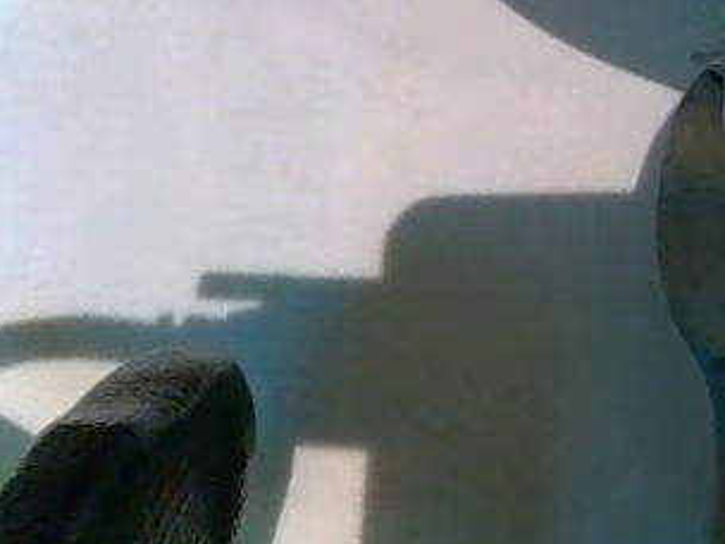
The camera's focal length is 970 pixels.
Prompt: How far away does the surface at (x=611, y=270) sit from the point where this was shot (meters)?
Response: about 0.119 meters

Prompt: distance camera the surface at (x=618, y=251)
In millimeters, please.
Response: about 121 millimeters

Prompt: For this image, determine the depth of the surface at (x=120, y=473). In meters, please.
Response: about 0.076 meters

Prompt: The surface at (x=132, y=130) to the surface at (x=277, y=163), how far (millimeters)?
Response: about 24 millimeters

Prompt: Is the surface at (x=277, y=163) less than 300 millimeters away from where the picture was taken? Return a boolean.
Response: true

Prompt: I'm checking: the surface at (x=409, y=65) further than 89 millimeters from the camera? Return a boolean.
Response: true

